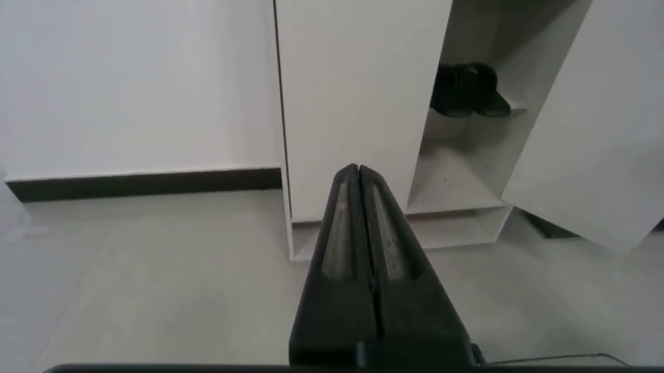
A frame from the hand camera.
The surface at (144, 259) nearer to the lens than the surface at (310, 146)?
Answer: No.
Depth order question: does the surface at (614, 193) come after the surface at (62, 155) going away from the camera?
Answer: No.
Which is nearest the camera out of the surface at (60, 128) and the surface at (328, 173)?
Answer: surface at (328, 173)
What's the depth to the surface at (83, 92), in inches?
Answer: 30.4
